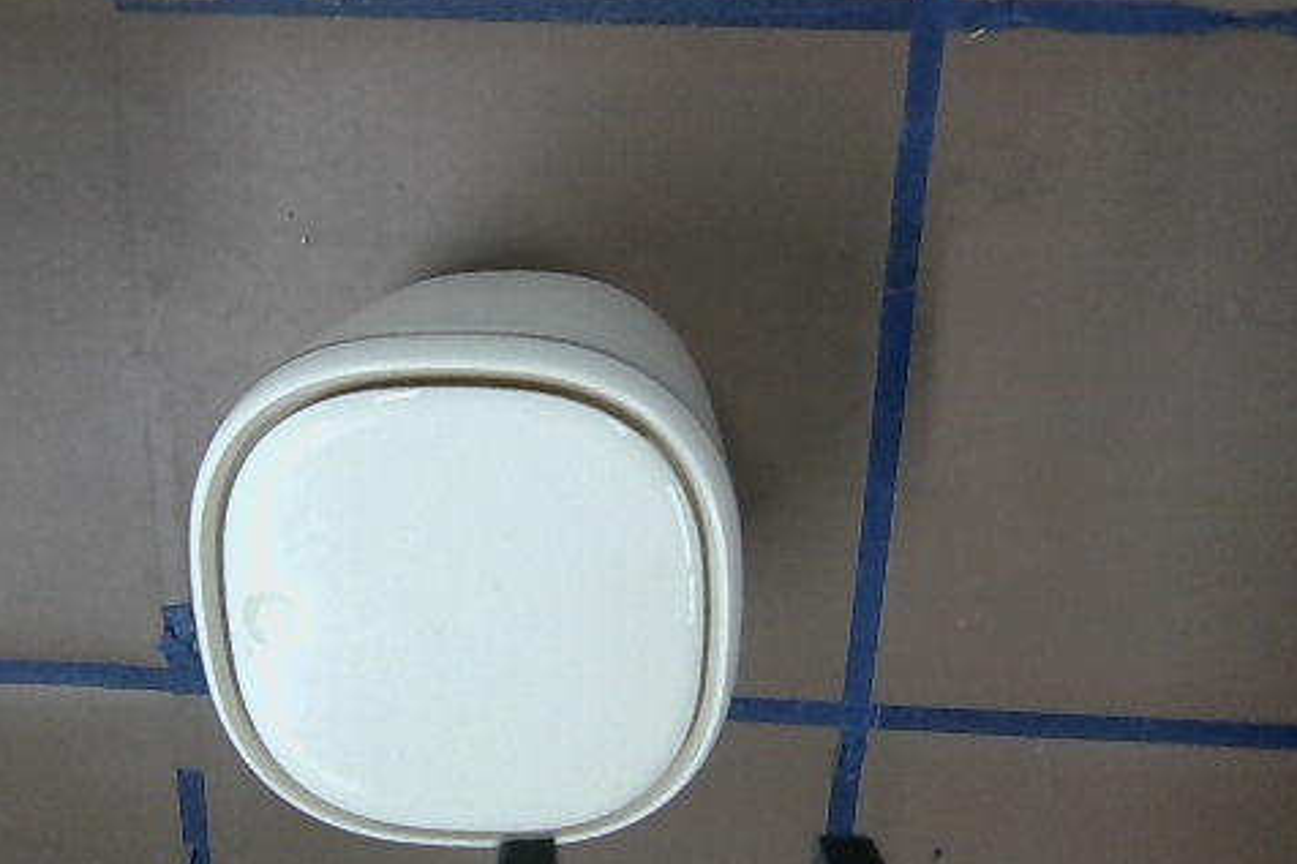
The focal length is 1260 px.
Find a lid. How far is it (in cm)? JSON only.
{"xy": [464, 595], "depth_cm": 29.4}
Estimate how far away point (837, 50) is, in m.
0.38
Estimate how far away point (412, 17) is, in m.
0.38
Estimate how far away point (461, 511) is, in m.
0.29
